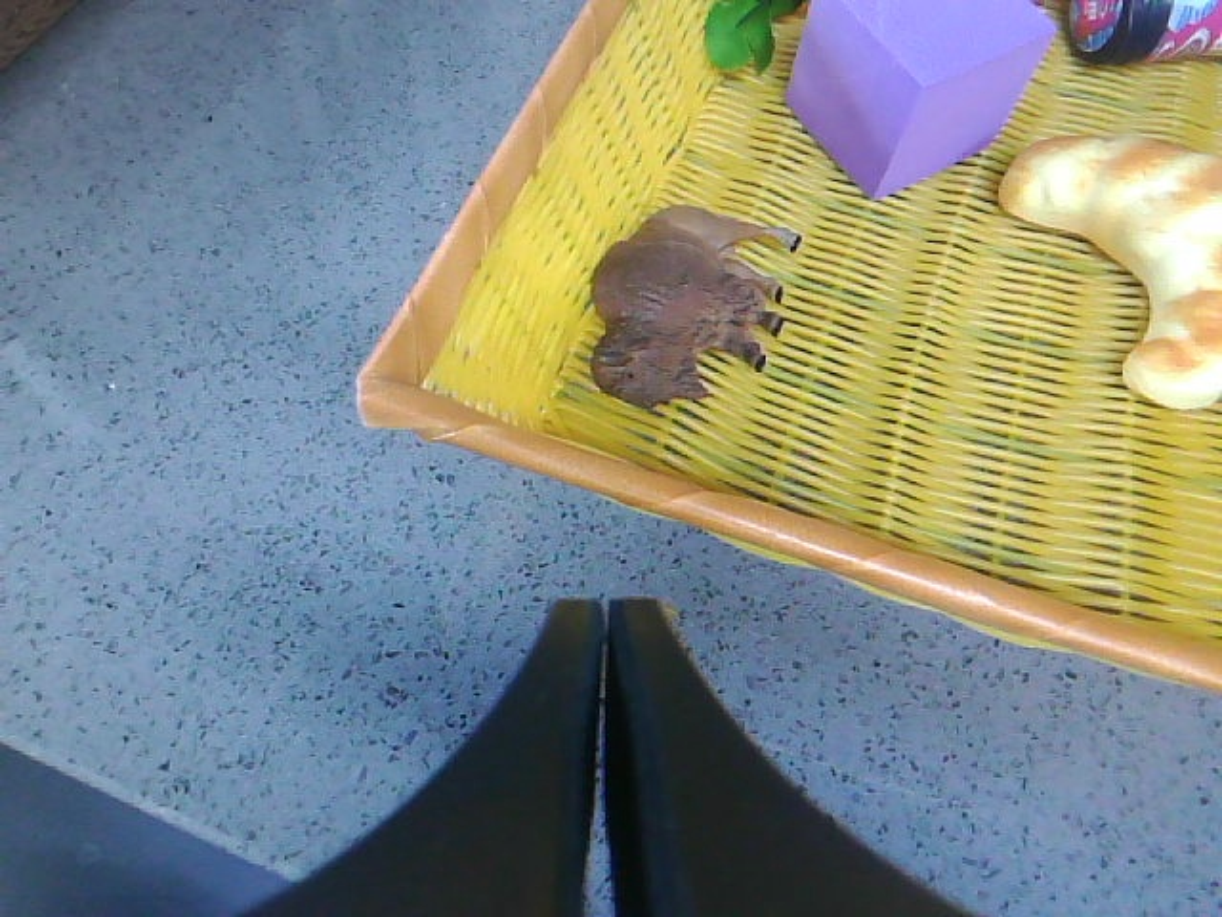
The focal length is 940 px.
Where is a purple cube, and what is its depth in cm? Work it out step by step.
Pixel: (905, 86)
Edges: (787, 99), (1016, 99)
Span in pixels = 1016 − 787 = 229 px
True span ≈ 8.3 cm
Depth = focal length × true span ÷ span in pixels = 940 × 8.3 ÷ 229 = 34.1 cm
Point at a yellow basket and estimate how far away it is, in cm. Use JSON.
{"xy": [940, 444], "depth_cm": 30.0}
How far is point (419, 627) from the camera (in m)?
0.278
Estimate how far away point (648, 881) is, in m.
0.063
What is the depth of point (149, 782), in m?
0.256
